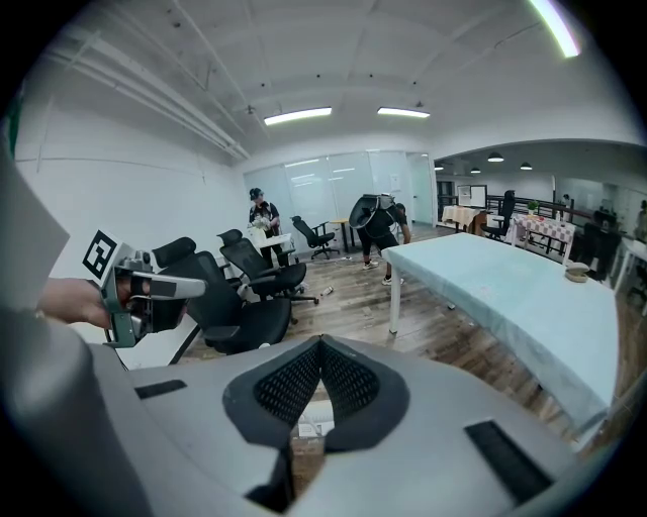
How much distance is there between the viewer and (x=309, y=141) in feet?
10.299

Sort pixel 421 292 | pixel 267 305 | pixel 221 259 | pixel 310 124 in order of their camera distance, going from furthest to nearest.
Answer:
pixel 310 124 > pixel 221 259 > pixel 421 292 > pixel 267 305

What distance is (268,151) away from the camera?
3114 mm

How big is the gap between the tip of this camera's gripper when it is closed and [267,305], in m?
1.146

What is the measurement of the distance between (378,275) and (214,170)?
3613mm

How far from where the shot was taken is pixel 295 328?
1445mm

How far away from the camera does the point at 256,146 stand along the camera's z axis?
9.956 ft

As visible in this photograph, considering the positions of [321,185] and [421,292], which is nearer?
[421,292]

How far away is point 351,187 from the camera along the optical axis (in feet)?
11.751

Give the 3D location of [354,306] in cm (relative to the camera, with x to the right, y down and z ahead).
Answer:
(35.0, 49.2, 161.7)

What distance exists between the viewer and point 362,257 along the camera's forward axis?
9.519 feet

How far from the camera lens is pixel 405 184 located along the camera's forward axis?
3.666 metres

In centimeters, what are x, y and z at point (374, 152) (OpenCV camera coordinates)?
(134.8, -282.1, 334.4)

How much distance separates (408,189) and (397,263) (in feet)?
13.174

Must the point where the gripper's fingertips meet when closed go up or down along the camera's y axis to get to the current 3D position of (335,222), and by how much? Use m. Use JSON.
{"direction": "up", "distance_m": 0.878}

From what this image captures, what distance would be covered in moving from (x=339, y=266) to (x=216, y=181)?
2949 mm

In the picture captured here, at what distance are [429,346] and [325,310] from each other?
3.489ft

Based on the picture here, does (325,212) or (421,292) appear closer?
(421,292)

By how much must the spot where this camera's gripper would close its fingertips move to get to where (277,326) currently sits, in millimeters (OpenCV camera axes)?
(-278, 360, 799)

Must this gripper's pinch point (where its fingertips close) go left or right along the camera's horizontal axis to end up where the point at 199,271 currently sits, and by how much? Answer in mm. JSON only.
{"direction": "left", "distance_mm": 882}

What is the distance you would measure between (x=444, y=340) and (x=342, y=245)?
3073 mm

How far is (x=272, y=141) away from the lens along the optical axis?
3043 millimetres

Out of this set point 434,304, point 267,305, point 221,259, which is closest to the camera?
point 267,305

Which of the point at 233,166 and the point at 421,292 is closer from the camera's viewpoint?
the point at 421,292

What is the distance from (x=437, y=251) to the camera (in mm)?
779

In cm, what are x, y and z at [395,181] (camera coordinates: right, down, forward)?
(198.6, -218.6, 362.0)

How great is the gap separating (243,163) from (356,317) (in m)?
4.115
